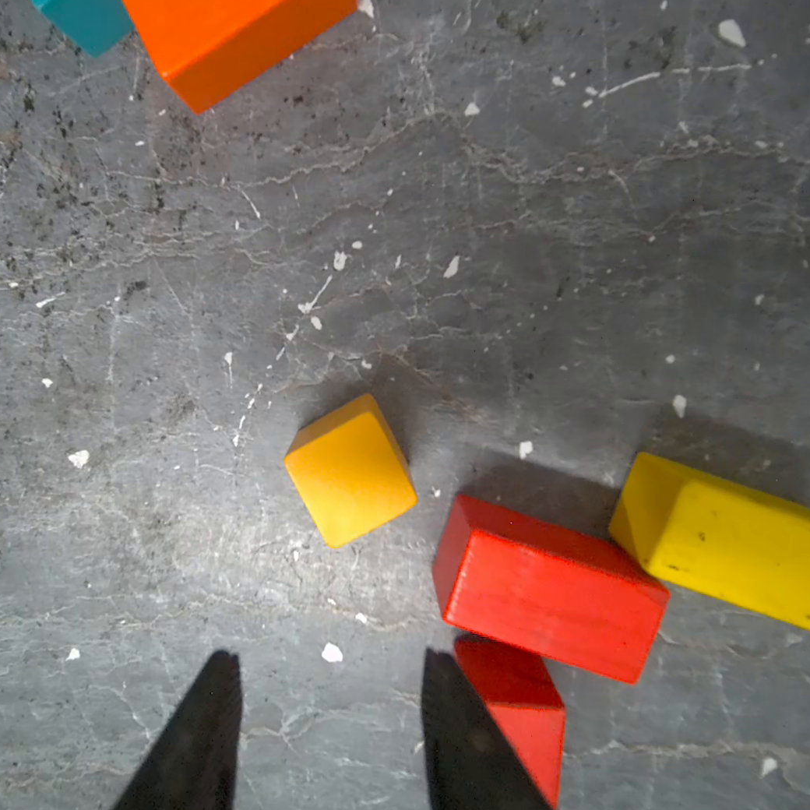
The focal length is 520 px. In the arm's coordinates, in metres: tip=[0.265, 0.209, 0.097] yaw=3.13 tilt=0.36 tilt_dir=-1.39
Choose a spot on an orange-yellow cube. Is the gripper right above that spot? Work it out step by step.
Orange-yellow cube: at (346, 464)
Where the gripper would land: (360, 540)
Offset right in the image ≈ -0.004 m
Offset up in the image ≈ 0.021 m
Image right, in the arm's axes = (cos(yaw), sin(yaw)) = (cos(3.13), sin(3.13)) = (-1.000, 0.012)
Image up, in the arm's axes = (-sin(yaw), cos(yaw)) = (-0.012, -1.000)
Move = offset right · image right + offset up · image up = -0.004 · (-1.000, 0.012) + 0.021 · (-0.012, -1.000) = (0.004, -0.021) m
New position = tip + move = (0.265, 0.209) + (0.004, -0.021) = (0.269, 0.188) m
Length of the move = √(0.004² + (-0.021)²) = 0.021 m
Lined up (within 0.02 m)? 0.021 ≥ 0.02, so no
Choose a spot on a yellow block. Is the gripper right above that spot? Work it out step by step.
Yellow block: at (730, 542)
Where the gripper would land: (360, 540)
Offset right in the image ≈ 0.105 m
Offset up in the image ≈ 0.002 m
Image right, in the arm's axes = (cos(yaw), sin(yaw)) = (cos(3.13), sin(3.13)) = (-1.000, 0.012)
Image up, in the arm's axes = (-sin(yaw), cos(yaw)) = (-0.012, -1.000)
Move = offset right · image right + offset up · image up = 0.105 · (-1.000, 0.012) + 0.002 · (-0.012, -1.000) = (-0.105, -0.001) m
New position = tip + move = (0.265, 0.209) + (-0.105, -0.001) = (0.160, 0.208) m
Length of the move = √((-0.105)² + (-0.001)²) = 0.105 m
Lined up (within 0.02 m)? 0.105 ≥ 0.02, so no
